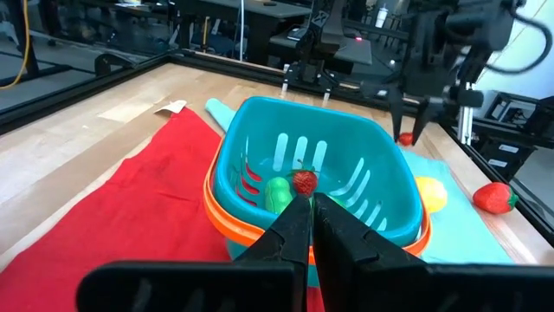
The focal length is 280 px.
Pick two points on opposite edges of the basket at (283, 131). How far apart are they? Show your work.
Actual size ≈ 15.4 cm
Opposite edges: (220, 153), (418, 194)
Size in the image = √((418 - 220)² + (194 - 153)²) = 202 px
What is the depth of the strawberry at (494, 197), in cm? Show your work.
Actual size ≈ 4.4 cm
Opposite edges: (488, 211), (502, 183)
Size in the image = √((502 - 488)² + (211 - 183)²) = 31 px
Depth = focal length × actual size / size in the image = 280 × 4.4 / 31 = 39.7 cm
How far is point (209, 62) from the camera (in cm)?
71.6
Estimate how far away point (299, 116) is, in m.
0.36
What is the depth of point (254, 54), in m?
1.00
